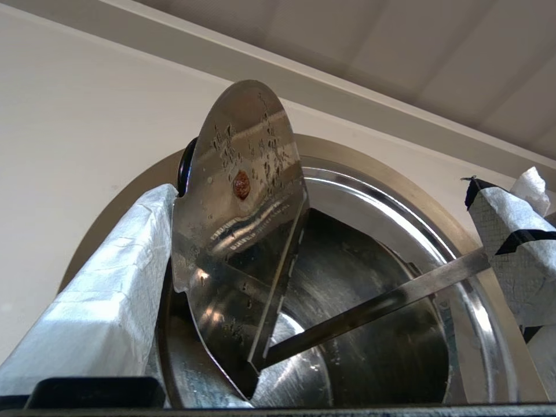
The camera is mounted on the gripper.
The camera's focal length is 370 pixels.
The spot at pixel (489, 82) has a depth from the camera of 307mm.
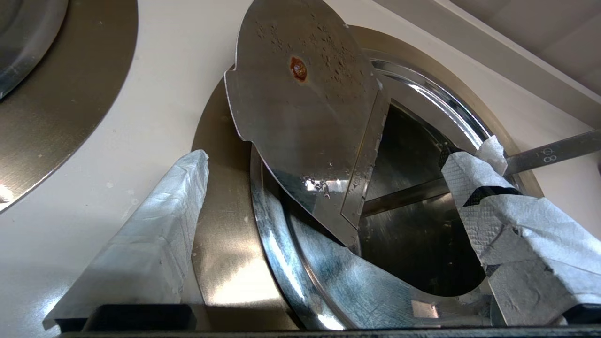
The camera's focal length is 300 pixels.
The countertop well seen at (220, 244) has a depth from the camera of 144mm.
